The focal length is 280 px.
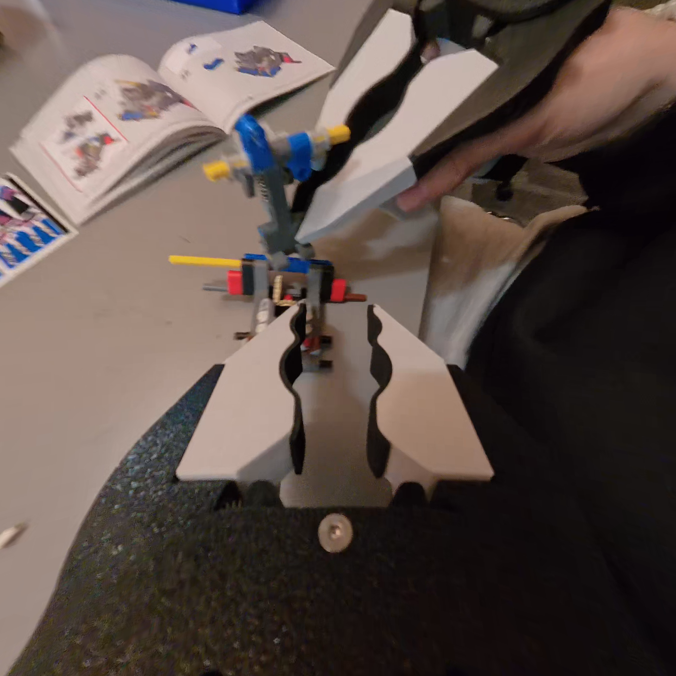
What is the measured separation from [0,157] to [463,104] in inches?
13.41

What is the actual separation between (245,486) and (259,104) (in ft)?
1.03

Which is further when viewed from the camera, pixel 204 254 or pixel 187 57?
pixel 187 57

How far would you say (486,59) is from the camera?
104 mm

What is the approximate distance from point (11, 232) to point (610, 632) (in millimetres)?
339

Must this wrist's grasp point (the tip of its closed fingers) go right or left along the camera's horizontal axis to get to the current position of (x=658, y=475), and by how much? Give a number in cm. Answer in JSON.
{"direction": "right", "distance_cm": 12.3}

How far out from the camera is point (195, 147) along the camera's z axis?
0.743 ft

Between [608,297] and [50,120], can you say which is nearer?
[608,297]

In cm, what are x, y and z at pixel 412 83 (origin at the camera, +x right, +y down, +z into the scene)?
(3.0, -10.4, 11.6)

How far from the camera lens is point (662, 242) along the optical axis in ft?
0.49

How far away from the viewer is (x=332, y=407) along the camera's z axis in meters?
0.17

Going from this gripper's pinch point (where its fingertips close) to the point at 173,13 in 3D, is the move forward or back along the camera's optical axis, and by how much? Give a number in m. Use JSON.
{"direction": "forward", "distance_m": 0.143}

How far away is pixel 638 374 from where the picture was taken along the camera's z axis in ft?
0.41

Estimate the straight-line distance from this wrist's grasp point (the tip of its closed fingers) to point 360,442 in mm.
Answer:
77

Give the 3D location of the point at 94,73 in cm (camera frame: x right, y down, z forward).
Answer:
(-19.3, -21.0, 22.5)

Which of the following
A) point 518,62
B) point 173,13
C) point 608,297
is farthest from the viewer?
point 173,13

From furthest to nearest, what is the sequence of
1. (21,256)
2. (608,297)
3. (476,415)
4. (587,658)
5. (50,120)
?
1. (50,120)
2. (21,256)
3. (608,297)
4. (476,415)
5. (587,658)

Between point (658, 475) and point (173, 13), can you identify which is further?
point (173, 13)

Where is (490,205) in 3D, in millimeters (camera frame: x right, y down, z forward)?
(629, -548, 1172)

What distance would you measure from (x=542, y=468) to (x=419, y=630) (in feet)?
0.14

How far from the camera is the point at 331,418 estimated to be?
0.17 meters

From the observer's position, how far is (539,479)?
0.204 ft

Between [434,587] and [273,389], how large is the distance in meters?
0.06

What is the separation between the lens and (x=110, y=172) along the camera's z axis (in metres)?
0.21

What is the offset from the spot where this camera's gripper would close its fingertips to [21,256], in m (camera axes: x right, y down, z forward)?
(-0.219, -0.042, 0.044)

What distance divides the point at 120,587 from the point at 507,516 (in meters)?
0.07

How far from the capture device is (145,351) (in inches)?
7.01
